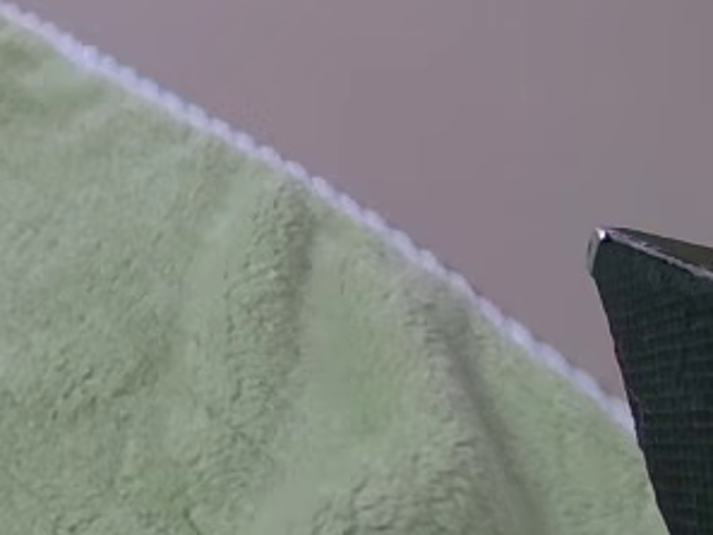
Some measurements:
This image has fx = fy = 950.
Seen from the camera, pixel 97,514 lies at a depth of 18 centimeters.
Seen from the camera, pixel 20,159 lies at a depth of 24 centimeters.
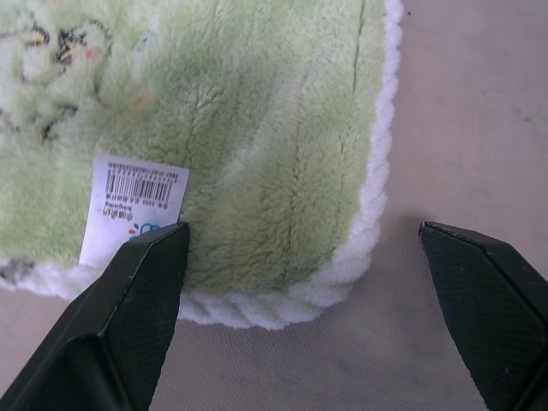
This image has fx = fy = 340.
Seen from the camera, pixel 464,247 lies at a depth of 8 centimeters.
Seen from the camera, pixel 195,291 lies at a depth of 9 centimeters.
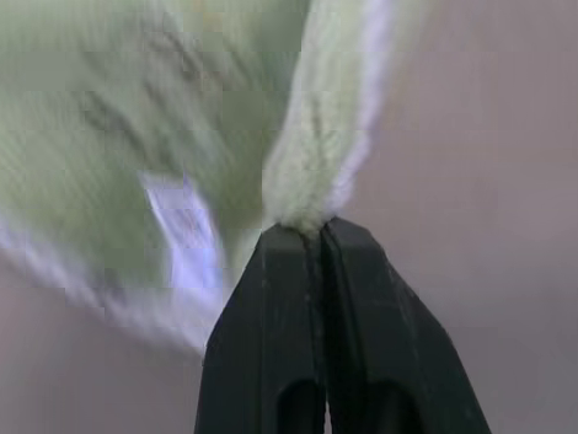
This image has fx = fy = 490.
Seen from the camera, pixel 282,280 lies at a depth of 7 centimeters.
Seen from the camera, pixel 311,209 lies at a depth of 9 centimeters.
